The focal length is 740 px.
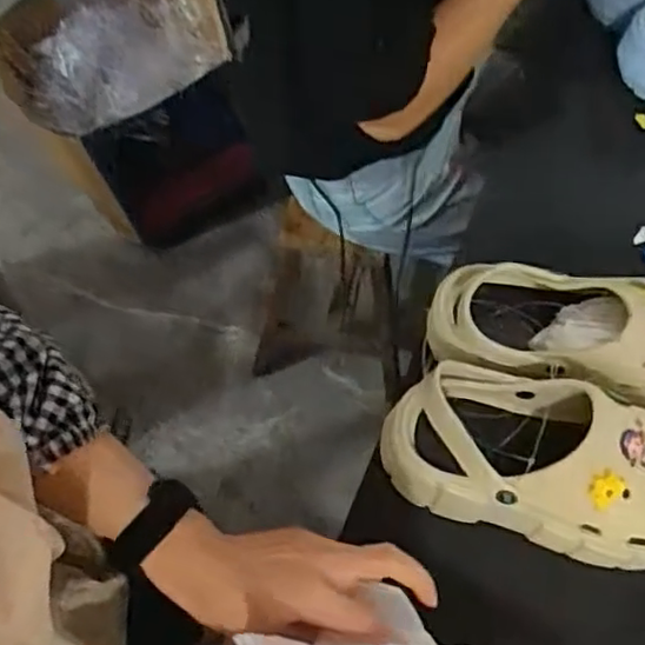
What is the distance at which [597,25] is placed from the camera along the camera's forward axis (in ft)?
2.67

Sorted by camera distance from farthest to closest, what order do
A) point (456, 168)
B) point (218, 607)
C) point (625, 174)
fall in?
point (456, 168) → point (625, 174) → point (218, 607)

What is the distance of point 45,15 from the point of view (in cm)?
126.5

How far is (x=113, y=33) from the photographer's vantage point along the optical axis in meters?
1.28

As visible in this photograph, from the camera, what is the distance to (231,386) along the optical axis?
144.5 cm

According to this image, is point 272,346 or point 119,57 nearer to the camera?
point 119,57

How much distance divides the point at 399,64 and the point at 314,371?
0.64 meters

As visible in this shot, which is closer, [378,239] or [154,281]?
[378,239]

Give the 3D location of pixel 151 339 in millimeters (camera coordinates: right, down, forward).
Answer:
(-346, 35, 1500)

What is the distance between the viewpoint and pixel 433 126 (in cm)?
94.5

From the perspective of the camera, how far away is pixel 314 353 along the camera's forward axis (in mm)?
1427

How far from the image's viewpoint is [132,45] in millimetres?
1274

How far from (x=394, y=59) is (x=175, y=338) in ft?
2.34

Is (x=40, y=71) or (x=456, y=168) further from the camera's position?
(x=40, y=71)

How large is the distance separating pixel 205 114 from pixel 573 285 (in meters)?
0.81

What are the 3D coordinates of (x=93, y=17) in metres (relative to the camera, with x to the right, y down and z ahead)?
(-0.395, -0.527, 1.311)

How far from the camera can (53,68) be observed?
4.125ft

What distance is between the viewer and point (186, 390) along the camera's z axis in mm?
1460

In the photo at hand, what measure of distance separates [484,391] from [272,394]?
85.5 centimetres

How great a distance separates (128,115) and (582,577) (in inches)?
39.03

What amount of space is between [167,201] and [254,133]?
8.58 inches

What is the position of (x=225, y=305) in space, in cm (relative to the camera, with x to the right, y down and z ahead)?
(-19.5, -3.3, 148.9)

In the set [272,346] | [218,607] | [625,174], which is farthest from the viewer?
[272,346]
